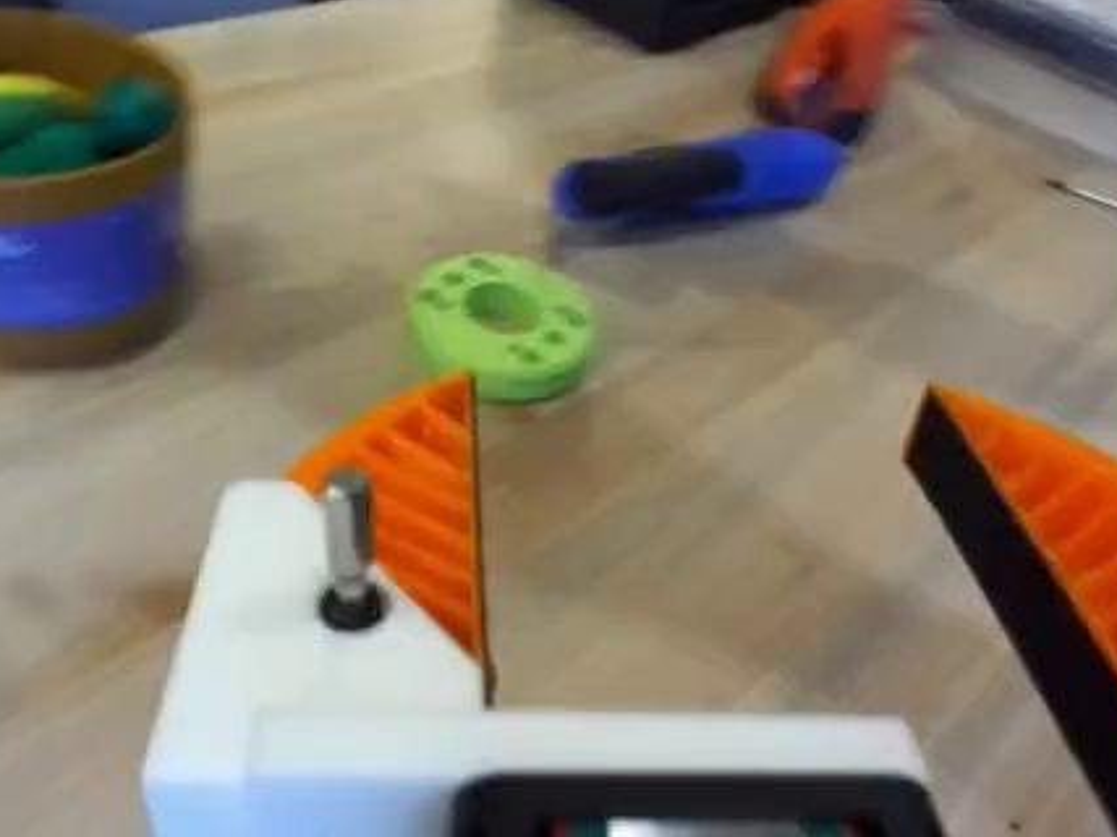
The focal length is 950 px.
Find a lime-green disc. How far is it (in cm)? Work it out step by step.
Pixel: (495, 312)
Opposite edges: (412, 328), (595, 328)
Size in pixels = 595 - 412 = 183 px
True size ≈ 8.4 cm
Distance = focal length × true size / size in pixels = 950 × 8.4 / 183 = 43.6 cm
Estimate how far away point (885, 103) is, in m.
0.748
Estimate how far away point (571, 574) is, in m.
0.360
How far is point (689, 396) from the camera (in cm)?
44.7
